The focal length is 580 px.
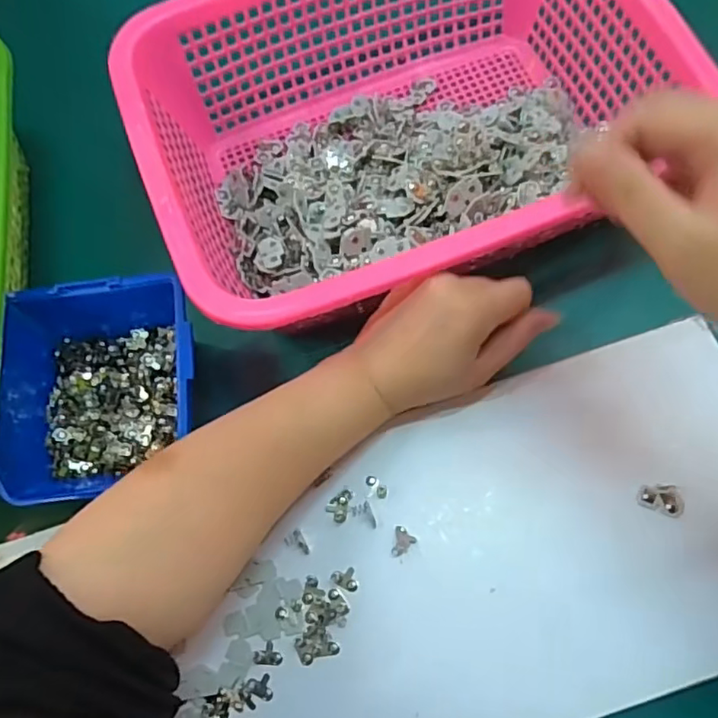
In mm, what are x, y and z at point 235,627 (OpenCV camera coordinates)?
(-73, 160, 328)

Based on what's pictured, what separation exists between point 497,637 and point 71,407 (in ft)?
1.032

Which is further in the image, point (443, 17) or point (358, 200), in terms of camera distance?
point (443, 17)

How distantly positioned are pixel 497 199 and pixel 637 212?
166 millimetres

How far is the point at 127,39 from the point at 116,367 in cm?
21.6

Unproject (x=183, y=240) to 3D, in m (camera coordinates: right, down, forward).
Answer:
(-0.102, -0.065, 0.363)

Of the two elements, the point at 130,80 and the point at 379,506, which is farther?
the point at 130,80

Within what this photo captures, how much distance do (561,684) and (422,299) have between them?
0.762 ft

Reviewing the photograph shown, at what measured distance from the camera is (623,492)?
0.341m

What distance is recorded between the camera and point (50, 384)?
41.4 cm

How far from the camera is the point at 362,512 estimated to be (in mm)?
351

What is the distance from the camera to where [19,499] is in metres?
0.354

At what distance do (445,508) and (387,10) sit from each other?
386mm

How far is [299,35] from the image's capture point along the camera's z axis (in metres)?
0.488

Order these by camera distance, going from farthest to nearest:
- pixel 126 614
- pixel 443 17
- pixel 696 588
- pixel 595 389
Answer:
pixel 443 17
pixel 595 389
pixel 696 588
pixel 126 614

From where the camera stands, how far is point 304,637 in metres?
0.320

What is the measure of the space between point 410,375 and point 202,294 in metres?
0.127

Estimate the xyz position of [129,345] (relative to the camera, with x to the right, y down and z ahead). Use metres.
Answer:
(-0.158, -0.006, 0.417)

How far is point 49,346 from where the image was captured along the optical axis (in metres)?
0.418

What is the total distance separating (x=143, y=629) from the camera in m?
0.241

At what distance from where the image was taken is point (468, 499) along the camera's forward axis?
0.347 meters

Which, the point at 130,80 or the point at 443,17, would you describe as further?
the point at 443,17

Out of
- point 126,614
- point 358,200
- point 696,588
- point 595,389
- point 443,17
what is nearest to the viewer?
point 126,614
